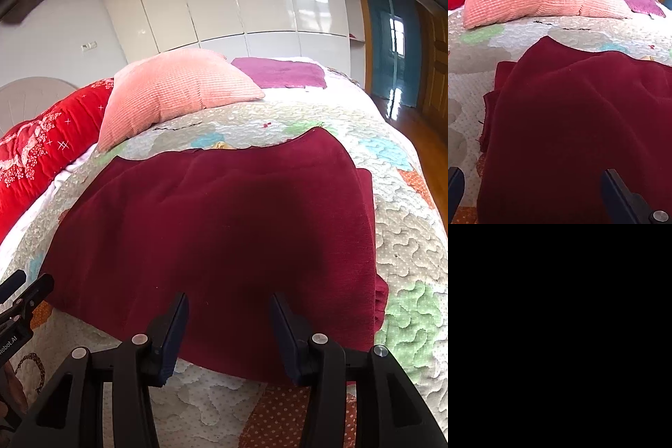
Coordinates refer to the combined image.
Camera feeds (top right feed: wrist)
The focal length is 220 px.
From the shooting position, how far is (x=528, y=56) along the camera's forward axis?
24.2cm

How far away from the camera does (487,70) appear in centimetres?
30.0

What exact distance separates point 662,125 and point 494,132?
0.519 ft

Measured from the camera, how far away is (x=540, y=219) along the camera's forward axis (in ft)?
0.422

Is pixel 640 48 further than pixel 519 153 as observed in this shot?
Yes

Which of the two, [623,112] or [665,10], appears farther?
[665,10]

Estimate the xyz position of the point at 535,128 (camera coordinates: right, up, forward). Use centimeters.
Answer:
(-1.9, -1.3, 16.8)

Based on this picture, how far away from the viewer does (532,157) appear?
151 millimetres

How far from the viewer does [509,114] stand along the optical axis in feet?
0.568

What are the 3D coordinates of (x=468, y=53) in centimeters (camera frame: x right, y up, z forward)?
(-15.1, 10.0, 33.4)

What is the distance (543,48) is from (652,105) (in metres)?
0.143

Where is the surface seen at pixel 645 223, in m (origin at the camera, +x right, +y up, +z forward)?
(0.034, -0.042, 0.072)

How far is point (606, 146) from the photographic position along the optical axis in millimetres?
165

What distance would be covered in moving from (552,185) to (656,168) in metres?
0.090

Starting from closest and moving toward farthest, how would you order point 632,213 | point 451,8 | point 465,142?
point 632,213 < point 465,142 < point 451,8

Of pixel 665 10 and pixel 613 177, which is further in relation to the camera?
pixel 665 10

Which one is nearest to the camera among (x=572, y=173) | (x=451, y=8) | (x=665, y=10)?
(x=572, y=173)

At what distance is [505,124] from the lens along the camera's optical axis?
0.547 ft

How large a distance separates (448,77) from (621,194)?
0.279m

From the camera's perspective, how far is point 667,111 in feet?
0.711

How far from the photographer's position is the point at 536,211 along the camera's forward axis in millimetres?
129

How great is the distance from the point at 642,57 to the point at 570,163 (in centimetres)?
29.5

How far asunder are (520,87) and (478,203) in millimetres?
113
